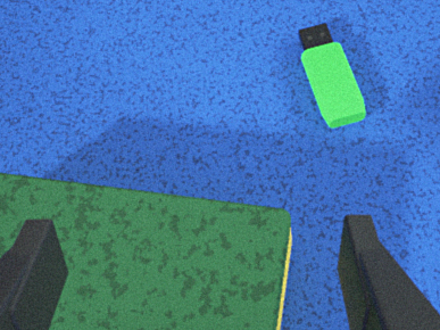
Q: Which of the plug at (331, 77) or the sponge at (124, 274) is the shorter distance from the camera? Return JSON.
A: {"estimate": "sponge"}
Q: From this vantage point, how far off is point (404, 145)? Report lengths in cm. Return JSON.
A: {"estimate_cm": 19.3}
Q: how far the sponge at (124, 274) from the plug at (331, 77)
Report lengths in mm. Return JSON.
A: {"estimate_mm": 108}
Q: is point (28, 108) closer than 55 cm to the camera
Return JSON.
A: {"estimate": true}
